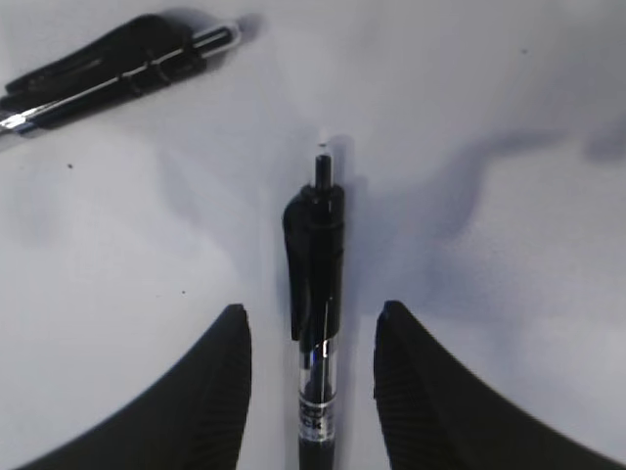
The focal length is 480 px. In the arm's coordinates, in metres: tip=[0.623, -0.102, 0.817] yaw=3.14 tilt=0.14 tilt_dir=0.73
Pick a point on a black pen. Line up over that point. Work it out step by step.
Black pen: at (315, 255)
Spot straight below the gripper: (313, 293)
Offset right in the picture: about 0.000 m
Offset up in the picture: about 0.012 m
Picture right, in the arm's axes = (cos(yaw), sin(yaw)) = (cos(3.14), sin(3.14)) = (-1.000, 0.002)
Picture up, in the arm's axes = (-sin(yaw), cos(yaw)) = (-0.002, -1.000)
Move = offset right * picture right + offset up * picture up = 0.000 * (-1.000, 0.002) + 0.012 * (-0.002, -1.000) = (0.000, -0.012) m
Goal = tip + move = (0.623, -0.102) + (0.000, -0.012) = (0.623, -0.114) m
Distance to move = sqrt(0.000^2 + (-0.012)^2) = 0.012 m
Lined up already (within 0.02 m)? 0.012 < 0.02, so yes
